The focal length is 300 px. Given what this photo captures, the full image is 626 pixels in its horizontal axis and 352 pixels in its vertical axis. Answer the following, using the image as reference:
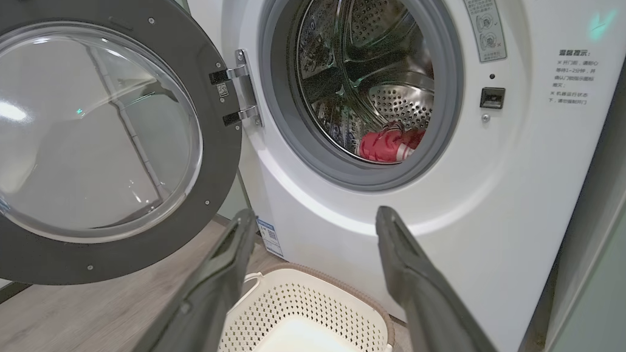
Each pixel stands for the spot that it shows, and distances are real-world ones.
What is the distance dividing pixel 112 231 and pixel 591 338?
688 millimetres

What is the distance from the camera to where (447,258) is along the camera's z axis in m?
0.441

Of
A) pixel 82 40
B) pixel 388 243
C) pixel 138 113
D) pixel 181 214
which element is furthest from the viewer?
pixel 181 214

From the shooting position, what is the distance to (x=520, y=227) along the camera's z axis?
0.347 meters

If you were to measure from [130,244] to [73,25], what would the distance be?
33.0 cm

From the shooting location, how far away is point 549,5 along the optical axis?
0.768 feet

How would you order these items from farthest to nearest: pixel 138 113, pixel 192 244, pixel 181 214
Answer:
1. pixel 192 244
2. pixel 181 214
3. pixel 138 113

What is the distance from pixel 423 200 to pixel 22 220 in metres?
0.552

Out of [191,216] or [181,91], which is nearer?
[181,91]

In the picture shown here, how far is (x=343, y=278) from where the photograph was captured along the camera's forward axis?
2.144ft

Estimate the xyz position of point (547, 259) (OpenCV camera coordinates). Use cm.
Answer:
(28.0, 10.0, 34.7)

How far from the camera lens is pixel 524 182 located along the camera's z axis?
31.9cm

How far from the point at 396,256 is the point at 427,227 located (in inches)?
15.55

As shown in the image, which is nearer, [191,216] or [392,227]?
[392,227]

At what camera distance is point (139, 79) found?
41.0 cm

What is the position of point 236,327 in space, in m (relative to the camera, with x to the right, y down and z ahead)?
(-0.146, 0.290, 0.567)

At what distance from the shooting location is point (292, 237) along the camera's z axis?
0.707m

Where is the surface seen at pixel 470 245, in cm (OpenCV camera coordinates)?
(21.6, 9.5, 40.4)

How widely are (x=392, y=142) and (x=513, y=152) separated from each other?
247 mm

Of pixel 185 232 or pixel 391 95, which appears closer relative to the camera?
pixel 185 232

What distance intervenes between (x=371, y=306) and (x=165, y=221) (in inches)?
15.08

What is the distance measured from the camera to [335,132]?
622 millimetres

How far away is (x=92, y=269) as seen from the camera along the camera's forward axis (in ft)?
1.506
